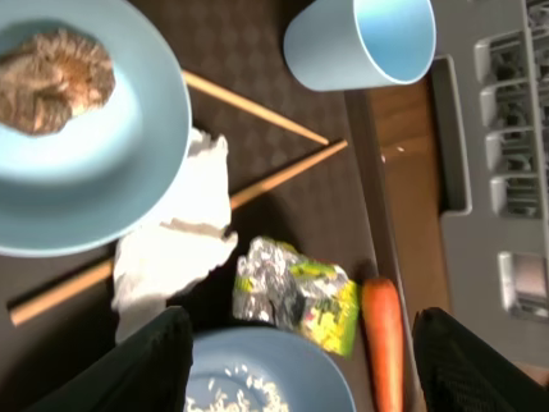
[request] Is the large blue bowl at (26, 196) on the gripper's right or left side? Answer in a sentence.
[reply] In the photo, the large blue bowl at (26, 196) is found to the left of the gripper.
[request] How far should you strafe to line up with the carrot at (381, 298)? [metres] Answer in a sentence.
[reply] The lateral move that lines the hand up with the carrot at (381, 298) is 0.060 metres to the right.
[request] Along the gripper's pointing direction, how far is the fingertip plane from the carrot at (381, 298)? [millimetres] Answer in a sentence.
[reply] The approach depth from the fingertips to the carrot at (381, 298) is about 185 millimetres.
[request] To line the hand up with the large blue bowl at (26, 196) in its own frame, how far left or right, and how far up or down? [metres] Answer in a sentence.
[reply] Move the gripper 0.133 metres to the left and 0.020 metres down.
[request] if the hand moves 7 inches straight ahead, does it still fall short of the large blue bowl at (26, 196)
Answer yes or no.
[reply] No.
